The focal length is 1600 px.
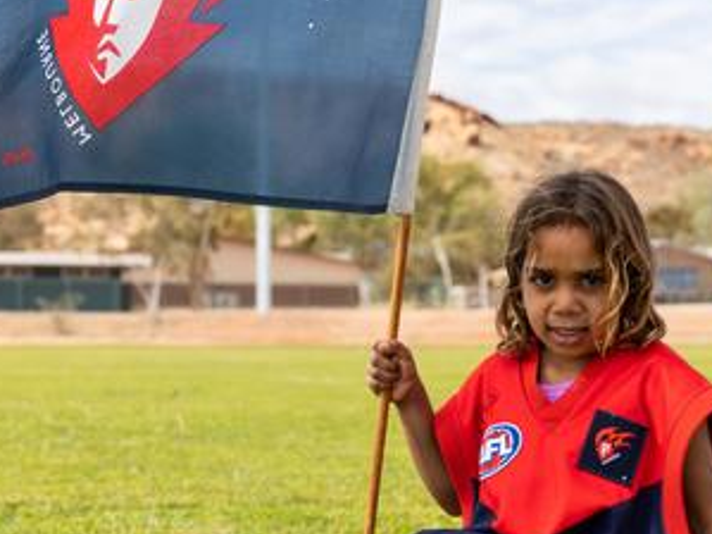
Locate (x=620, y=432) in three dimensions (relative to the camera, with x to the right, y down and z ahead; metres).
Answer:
(0.73, 0.46, 4.46)

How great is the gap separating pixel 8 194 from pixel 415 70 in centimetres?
132

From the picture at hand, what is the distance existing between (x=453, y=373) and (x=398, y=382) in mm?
25587

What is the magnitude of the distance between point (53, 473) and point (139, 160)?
6.73m

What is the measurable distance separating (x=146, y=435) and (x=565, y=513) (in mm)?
10536

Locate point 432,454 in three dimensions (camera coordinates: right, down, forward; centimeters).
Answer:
(23, 57, 485)

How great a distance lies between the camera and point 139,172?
4.99 metres

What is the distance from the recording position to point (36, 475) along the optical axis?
11132 mm

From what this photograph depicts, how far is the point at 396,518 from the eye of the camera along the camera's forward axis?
360 inches

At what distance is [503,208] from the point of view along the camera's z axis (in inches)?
194

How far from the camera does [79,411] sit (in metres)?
17.9

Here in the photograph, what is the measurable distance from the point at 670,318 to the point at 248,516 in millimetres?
54959

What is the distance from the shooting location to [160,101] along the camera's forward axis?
4.96 meters

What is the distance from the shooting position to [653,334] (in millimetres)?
4545

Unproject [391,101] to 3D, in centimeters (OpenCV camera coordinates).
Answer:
(11, -52, 500)

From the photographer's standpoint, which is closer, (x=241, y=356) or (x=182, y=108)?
(x=182, y=108)

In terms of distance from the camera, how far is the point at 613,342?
4536mm

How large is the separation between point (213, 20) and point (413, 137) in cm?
72

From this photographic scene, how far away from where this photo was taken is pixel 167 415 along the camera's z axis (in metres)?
17.1

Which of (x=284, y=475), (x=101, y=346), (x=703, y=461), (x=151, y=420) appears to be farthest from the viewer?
(x=101, y=346)

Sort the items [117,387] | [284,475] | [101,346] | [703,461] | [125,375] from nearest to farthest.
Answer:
1. [703,461]
2. [284,475]
3. [117,387]
4. [125,375]
5. [101,346]

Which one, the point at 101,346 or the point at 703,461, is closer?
the point at 703,461

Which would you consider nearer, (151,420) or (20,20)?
(20,20)
